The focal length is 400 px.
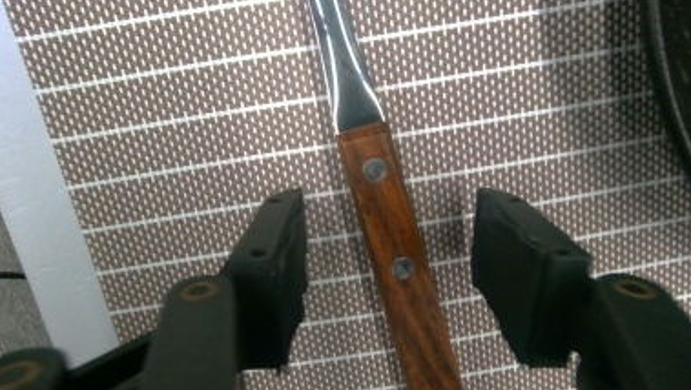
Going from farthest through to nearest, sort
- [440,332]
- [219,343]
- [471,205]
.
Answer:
[471,205], [440,332], [219,343]

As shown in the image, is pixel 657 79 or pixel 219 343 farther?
pixel 657 79

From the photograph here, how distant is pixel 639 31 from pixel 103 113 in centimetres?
14.3

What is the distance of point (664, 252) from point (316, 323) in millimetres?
108

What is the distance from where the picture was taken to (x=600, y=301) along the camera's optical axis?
6.1 cm

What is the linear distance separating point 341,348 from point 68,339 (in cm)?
8.3

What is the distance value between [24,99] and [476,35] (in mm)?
118

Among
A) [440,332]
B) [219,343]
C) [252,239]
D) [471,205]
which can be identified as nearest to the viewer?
[219,343]

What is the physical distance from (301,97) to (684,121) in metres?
0.089

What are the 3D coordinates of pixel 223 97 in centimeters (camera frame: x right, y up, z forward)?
(-3.2, 2.5, 10.4)

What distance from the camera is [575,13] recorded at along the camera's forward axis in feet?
0.332

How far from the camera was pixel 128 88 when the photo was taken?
4.07 inches

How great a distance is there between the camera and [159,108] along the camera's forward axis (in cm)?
10.5

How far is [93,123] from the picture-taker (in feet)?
0.346

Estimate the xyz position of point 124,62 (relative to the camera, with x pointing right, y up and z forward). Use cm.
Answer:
(-5.6, 3.4, 10.2)

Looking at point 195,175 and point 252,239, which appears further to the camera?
point 195,175

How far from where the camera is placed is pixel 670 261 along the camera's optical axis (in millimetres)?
118

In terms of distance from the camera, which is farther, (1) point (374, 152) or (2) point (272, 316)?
(1) point (374, 152)

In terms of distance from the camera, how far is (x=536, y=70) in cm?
10.4

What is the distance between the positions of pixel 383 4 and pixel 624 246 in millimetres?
99

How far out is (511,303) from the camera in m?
0.077

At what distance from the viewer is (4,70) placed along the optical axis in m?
0.102

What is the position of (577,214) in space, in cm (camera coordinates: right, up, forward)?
(6.8, -0.6, 11.4)
